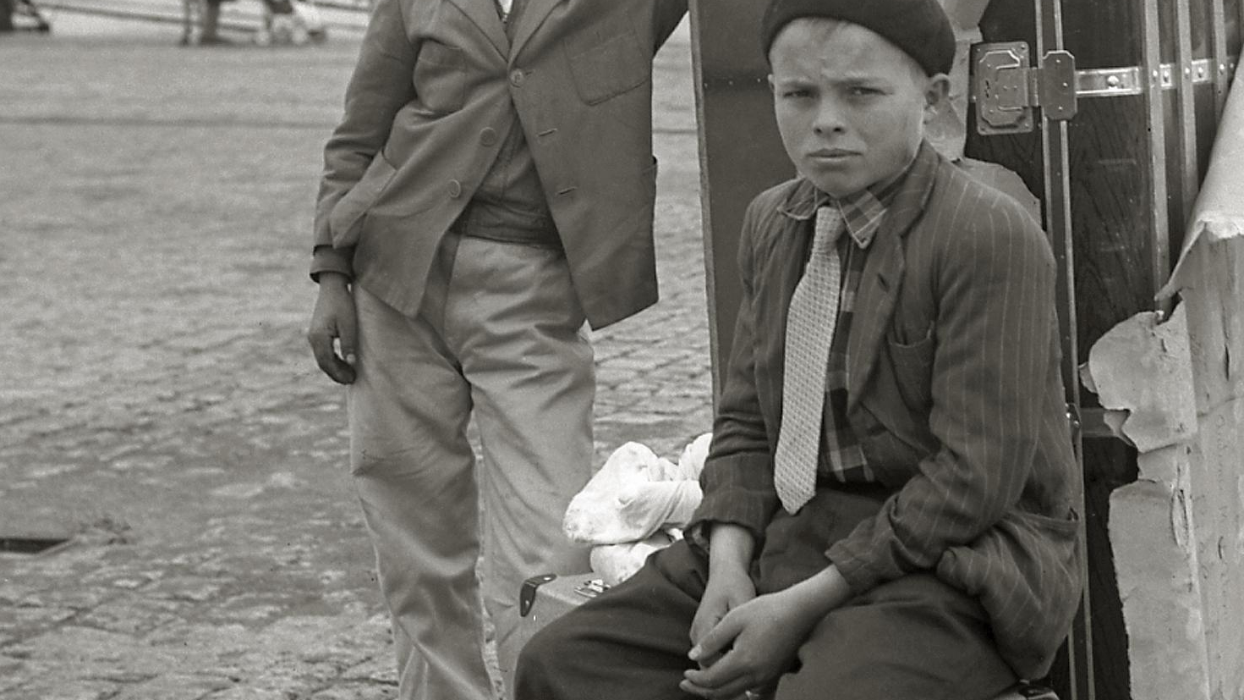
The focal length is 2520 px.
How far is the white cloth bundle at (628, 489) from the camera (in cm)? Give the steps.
Endpoints: (564, 513), (702, 496)
Real span ≈ 20.9 cm
Span in the image = √((702 - 564)² + (513 - 496)²) = 139 px
Depth = focal length · real span / span in the image = 2520 · 20.9 / 139 = 378.9 cm
